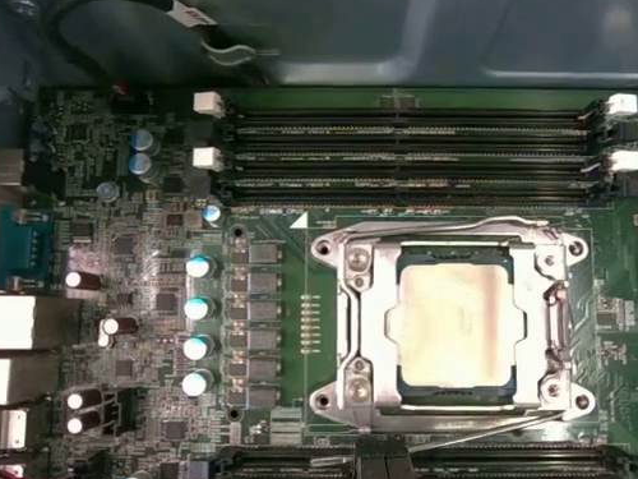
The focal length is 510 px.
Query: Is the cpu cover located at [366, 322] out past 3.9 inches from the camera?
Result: yes
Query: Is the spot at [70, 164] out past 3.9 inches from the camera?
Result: yes
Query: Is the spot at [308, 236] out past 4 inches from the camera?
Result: yes
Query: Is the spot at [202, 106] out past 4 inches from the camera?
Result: yes
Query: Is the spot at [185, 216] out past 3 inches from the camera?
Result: yes
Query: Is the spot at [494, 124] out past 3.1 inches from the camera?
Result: yes
